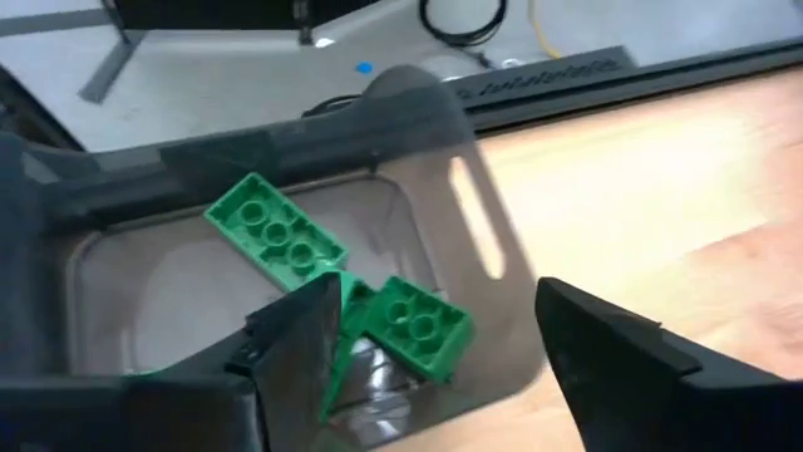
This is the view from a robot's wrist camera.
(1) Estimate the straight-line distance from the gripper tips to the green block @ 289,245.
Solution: 115 mm
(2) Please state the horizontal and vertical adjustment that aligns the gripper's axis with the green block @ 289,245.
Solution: left by 68 mm; down by 21 mm
